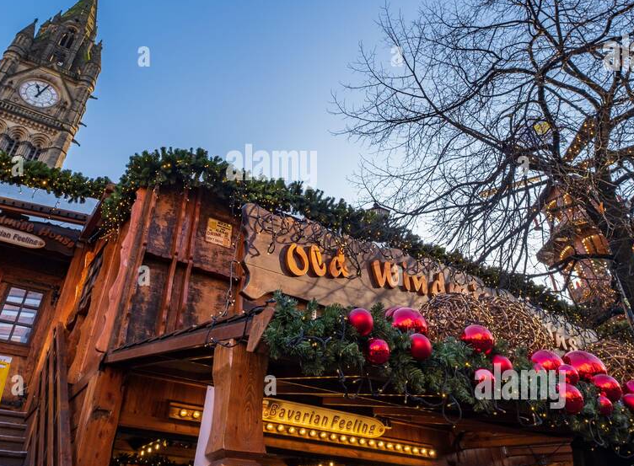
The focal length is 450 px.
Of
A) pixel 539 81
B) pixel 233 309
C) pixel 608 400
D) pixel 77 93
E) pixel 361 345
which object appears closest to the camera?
pixel 361 345

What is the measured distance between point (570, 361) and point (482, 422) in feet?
3.89

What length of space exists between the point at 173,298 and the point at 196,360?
2.04 m

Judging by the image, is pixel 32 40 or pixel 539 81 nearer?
pixel 539 81

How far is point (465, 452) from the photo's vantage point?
8.43m

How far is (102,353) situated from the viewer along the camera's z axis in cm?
564

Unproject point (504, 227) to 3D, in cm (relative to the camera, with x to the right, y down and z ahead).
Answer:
(250, -10, 643)

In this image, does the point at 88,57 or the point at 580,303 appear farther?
the point at 88,57

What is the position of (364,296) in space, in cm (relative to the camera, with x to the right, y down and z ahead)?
(80, 112, 833)

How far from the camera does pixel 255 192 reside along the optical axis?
25.8 ft

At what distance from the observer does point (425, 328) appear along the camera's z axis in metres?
4.23

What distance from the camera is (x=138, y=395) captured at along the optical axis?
5727 millimetres

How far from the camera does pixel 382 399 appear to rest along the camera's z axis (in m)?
5.06

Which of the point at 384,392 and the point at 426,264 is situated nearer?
the point at 384,392

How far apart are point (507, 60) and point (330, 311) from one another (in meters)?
4.93

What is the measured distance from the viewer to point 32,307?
10.1 m

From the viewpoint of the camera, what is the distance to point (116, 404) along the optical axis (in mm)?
5423

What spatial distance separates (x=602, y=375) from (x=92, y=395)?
18.9ft

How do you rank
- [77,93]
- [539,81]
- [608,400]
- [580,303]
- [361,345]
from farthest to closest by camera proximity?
[77,93] → [580,303] → [539,81] → [608,400] → [361,345]

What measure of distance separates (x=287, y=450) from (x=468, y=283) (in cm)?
545

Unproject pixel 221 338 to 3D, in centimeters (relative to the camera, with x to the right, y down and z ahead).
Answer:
(-83, 89, 380)

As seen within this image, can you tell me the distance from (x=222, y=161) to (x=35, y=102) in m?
35.7

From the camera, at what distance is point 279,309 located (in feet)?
11.6
